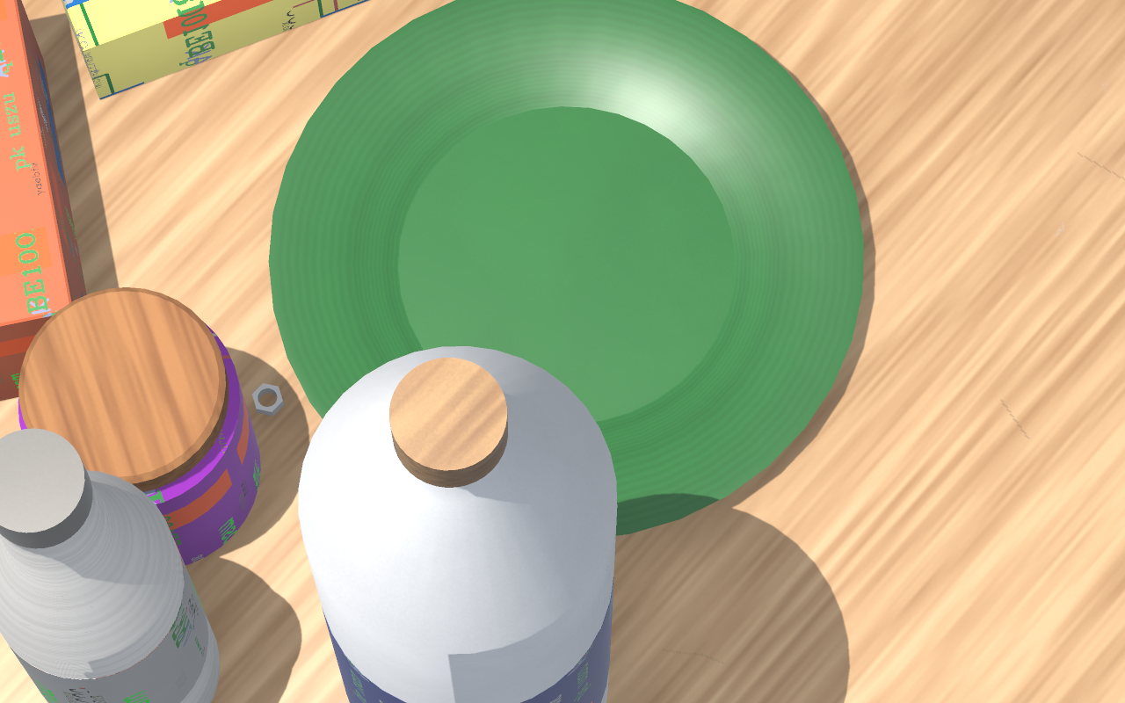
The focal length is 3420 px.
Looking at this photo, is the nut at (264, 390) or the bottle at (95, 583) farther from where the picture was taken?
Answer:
I'd go with the nut.
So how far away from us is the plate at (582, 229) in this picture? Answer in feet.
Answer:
4.0 feet from the camera.
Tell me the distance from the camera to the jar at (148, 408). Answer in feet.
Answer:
Maybe 3.6 feet.
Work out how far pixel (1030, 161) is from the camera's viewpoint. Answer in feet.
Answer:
Maybe 4.0 feet.
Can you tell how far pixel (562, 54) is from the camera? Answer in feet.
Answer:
It's roughly 4.0 feet from the lens.
